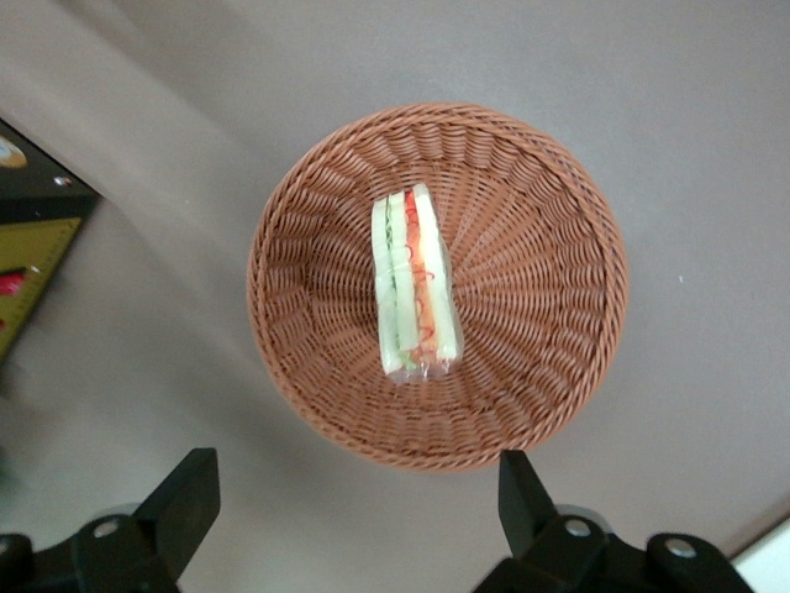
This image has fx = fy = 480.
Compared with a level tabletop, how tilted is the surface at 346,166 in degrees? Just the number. 60
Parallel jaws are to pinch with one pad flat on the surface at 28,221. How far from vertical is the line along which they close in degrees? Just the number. 90
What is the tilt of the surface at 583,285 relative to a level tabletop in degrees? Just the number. 62
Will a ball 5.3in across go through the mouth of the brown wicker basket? Yep.
